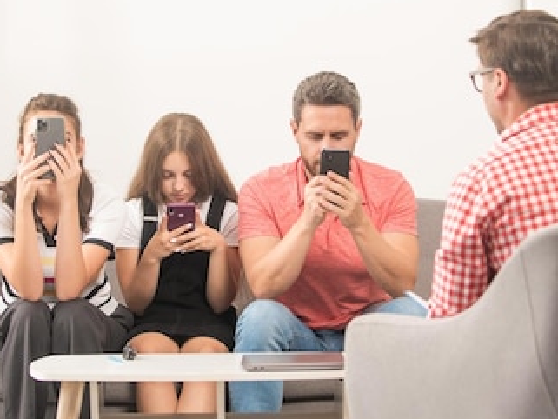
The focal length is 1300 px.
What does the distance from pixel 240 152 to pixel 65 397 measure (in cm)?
161

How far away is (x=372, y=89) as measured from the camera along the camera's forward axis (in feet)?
14.2

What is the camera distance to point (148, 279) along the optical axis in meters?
3.61

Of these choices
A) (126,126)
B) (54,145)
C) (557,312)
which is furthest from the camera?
(126,126)

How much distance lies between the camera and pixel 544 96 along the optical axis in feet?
7.46

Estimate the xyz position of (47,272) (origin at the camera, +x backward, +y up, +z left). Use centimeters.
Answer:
(-358, -17, 64)

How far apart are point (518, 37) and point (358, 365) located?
2.08 ft

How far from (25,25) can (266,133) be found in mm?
882

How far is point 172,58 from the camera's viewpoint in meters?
4.32

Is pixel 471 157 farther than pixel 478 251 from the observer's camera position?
Yes

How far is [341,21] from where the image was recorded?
14.2 feet

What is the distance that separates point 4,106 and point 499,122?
2.36m

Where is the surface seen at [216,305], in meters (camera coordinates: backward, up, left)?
(-3.65, -0.27, 0.18)

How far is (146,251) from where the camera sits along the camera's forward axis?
357 cm

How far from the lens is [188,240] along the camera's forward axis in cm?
355

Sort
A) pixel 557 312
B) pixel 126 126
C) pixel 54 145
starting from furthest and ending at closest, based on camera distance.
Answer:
pixel 126 126, pixel 54 145, pixel 557 312

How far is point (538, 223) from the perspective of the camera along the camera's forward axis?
6.95ft

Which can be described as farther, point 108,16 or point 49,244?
point 108,16

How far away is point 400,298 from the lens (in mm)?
3366

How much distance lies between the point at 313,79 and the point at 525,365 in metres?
1.64

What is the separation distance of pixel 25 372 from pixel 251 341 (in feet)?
1.92

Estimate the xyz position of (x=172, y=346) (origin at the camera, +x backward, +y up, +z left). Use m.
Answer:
(-3.50, -0.37, 0.29)

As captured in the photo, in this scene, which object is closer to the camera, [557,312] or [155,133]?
[557,312]
